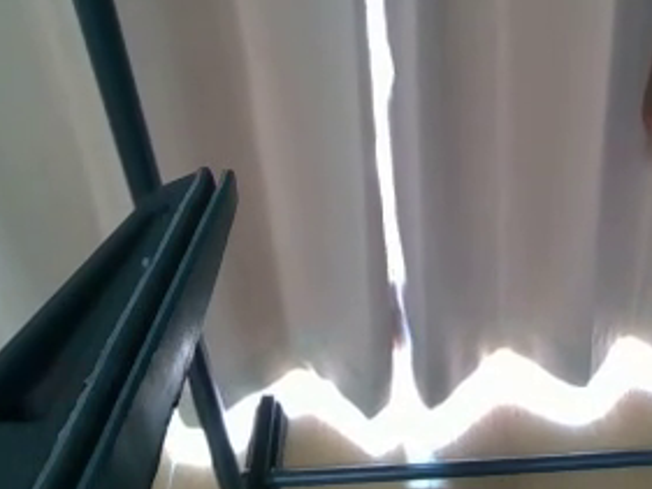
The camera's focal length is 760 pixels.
> Tell me the distance from the camera to the spot at pixel 293,466. In cm, please. Digits only.
93.5
> Need depth of the spot at pixel 544,28 from the camera. In cm, please. Digits only.
64.3
> How far is the spot at pixel 544,28 to the spot at pixel 17,295, in cm? Digits only.
60.6
